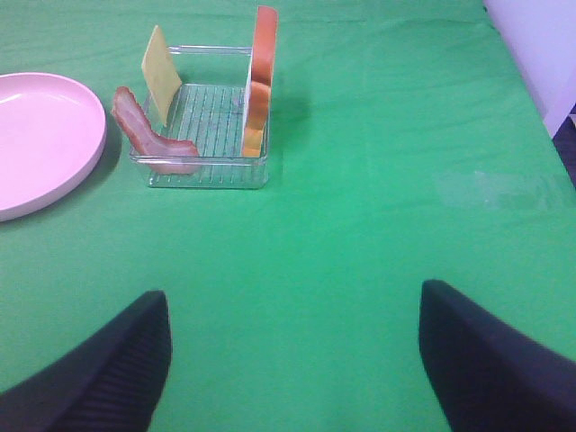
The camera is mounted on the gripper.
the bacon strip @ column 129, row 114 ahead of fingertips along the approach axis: 0.330m.
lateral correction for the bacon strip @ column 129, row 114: Left.
